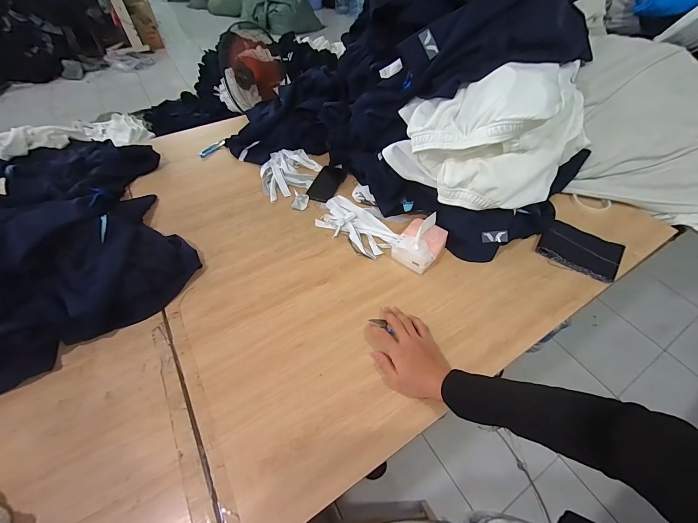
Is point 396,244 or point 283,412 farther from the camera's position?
point 396,244

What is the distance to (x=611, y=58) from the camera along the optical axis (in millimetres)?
921

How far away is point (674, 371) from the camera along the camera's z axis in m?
1.422

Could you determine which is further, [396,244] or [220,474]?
[396,244]

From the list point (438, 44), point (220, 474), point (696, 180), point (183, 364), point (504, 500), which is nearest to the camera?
point (220, 474)

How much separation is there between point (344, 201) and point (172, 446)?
0.664 metres

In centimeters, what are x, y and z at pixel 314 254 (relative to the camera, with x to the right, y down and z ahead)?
(-8.5, -1.8, 75.2)

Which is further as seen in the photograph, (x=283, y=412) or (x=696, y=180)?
(x=696, y=180)

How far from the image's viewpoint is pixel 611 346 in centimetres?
148.8

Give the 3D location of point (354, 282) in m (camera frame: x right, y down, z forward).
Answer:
(0.012, 0.049, 0.699)

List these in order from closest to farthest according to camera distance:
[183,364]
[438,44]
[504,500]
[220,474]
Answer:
[220,474] < [183,364] < [438,44] < [504,500]

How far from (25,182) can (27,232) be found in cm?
29.9

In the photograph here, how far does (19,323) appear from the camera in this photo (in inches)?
21.04

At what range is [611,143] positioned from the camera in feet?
2.849

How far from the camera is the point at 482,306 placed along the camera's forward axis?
26.11 inches

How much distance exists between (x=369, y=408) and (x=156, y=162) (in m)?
0.958

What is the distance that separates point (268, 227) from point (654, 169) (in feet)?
3.512

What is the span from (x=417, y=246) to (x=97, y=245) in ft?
2.273

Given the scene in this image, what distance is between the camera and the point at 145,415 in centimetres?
52.2

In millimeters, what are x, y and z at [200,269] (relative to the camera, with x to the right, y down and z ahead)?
(-351, 19, 715)

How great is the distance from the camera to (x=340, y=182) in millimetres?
953

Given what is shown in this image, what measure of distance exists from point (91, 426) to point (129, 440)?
0.079 m

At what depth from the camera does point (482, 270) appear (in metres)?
0.713
